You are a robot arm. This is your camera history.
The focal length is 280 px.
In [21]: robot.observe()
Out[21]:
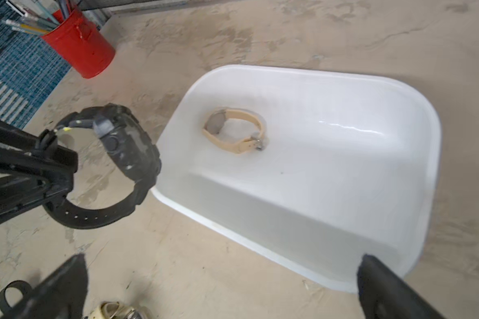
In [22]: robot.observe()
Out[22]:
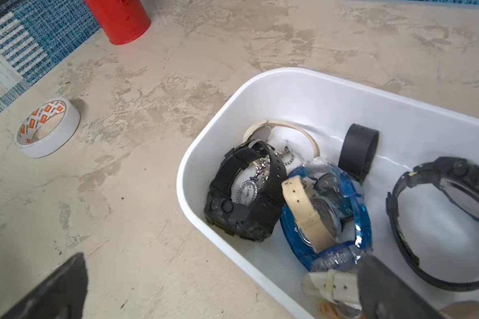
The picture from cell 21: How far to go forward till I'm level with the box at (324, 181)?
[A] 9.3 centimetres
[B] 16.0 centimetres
[B] 16.0 centimetres
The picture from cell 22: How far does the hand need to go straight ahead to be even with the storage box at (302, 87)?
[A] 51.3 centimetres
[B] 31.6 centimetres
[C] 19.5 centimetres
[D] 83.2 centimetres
[C] 19.5 centimetres
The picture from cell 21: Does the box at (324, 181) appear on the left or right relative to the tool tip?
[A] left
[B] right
[B] right
